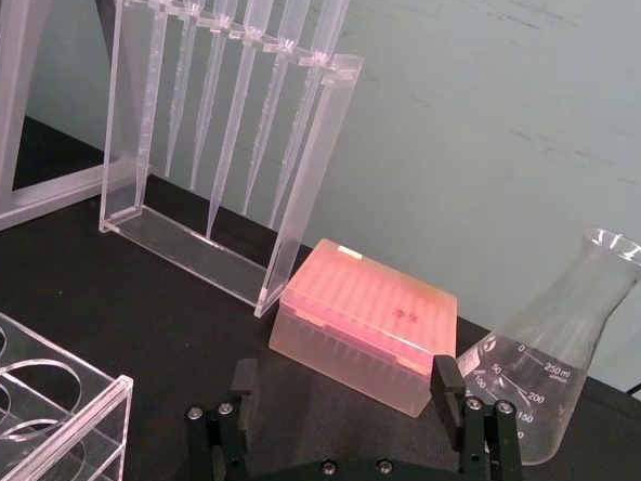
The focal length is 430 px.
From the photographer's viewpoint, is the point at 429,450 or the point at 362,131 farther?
the point at 362,131

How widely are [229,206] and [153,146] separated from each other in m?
0.181

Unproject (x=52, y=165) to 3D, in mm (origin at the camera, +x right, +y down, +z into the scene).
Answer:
(-264, -74, 412)

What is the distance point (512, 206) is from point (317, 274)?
443 millimetres

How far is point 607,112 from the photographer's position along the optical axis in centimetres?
54.4

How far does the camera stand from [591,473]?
0.295 meters

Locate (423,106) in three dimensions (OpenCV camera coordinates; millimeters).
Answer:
(148, -191, 609)

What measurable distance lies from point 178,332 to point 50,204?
0.163 m

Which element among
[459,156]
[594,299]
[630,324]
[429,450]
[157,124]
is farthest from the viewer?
[157,124]

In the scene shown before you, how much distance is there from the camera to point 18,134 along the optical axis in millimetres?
289

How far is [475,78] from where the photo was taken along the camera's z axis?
575mm

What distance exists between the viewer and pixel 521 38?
0.541m

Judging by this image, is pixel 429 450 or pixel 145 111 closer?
pixel 429 450

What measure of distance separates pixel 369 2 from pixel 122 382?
23.27 inches

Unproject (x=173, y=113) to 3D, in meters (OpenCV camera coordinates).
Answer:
(-0.104, -0.091, 0.300)

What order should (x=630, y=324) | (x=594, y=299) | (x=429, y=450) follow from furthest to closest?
(x=630, y=324) → (x=429, y=450) → (x=594, y=299)

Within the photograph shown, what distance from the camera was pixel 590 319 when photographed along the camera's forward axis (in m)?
0.240

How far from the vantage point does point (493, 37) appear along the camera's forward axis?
550mm

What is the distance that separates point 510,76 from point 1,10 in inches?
21.50

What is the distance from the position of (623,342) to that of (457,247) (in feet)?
0.995

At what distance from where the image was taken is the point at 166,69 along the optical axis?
72.1 cm

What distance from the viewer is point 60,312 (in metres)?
0.264

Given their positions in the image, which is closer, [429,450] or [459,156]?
[429,450]
